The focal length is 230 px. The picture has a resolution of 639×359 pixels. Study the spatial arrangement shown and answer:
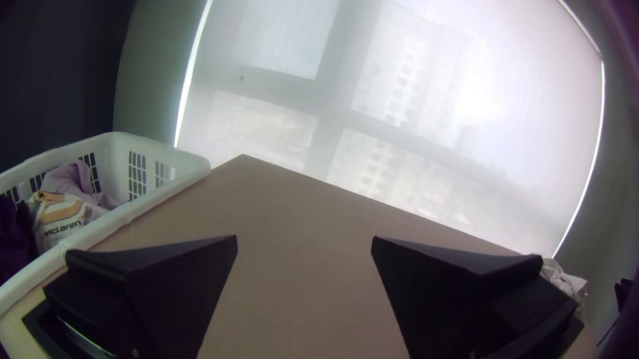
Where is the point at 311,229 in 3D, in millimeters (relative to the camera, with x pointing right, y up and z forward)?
(12, -72, 357)

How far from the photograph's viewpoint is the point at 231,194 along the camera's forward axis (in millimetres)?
385

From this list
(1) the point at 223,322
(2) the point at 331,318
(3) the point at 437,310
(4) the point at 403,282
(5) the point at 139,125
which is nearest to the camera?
(3) the point at 437,310

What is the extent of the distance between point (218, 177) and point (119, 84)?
39.50 inches

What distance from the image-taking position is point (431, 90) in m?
0.576

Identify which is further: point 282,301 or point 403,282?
point 282,301

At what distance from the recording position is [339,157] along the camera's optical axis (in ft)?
2.302

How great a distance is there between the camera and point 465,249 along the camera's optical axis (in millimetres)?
427

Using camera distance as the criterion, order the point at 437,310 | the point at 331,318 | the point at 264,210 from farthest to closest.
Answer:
the point at 264,210, the point at 331,318, the point at 437,310

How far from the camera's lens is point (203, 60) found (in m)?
0.681

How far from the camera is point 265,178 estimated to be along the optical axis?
482 mm

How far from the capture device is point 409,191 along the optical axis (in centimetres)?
68.7

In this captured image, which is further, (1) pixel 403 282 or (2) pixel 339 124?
(2) pixel 339 124

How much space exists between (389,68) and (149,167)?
28.13 inches

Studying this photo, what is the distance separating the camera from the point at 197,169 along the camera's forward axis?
39.3 cm

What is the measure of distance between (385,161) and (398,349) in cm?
57.2

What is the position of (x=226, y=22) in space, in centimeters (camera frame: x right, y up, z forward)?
(-26.5, 55.9, 61.8)

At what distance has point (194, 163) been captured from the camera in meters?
0.437

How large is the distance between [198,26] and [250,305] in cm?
90.5

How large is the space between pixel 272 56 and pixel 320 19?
192 millimetres

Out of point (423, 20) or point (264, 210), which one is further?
point (423, 20)

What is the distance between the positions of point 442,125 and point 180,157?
72.6cm

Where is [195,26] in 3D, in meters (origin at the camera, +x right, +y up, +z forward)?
(-0.409, 0.600, 0.647)
